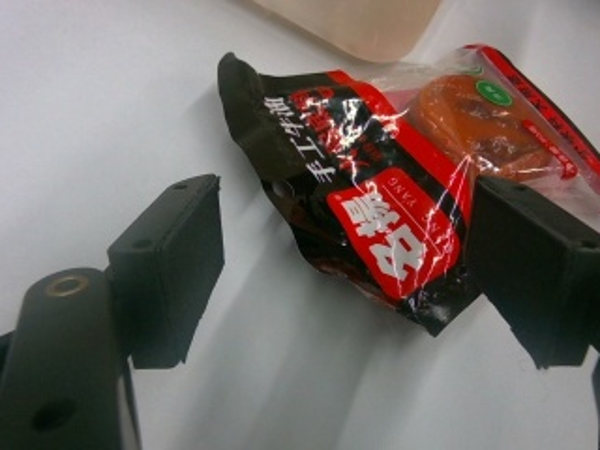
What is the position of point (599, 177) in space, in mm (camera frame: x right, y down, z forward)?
(121, -19, 158)

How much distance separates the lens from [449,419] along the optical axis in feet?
0.386

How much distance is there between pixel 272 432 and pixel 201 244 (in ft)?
0.179

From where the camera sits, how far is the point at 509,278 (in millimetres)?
89

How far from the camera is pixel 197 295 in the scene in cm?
8.8

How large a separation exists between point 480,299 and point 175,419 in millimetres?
105

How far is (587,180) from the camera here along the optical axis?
0.520 feet

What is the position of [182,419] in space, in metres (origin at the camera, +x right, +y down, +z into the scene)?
(-0.030, 0.049, 0.104)

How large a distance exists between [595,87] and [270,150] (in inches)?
8.54

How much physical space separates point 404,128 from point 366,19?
50mm

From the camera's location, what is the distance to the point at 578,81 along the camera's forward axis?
23.1 cm

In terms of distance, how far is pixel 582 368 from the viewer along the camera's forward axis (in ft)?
0.444

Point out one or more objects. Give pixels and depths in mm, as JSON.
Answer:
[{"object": "packet", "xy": [392, 188], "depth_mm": 139}]

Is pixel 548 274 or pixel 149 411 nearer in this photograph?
pixel 548 274

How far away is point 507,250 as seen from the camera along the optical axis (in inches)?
3.51

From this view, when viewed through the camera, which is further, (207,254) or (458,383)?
(458,383)

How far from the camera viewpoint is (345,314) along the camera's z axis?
5.02 inches

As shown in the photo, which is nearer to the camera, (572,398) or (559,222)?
(559,222)
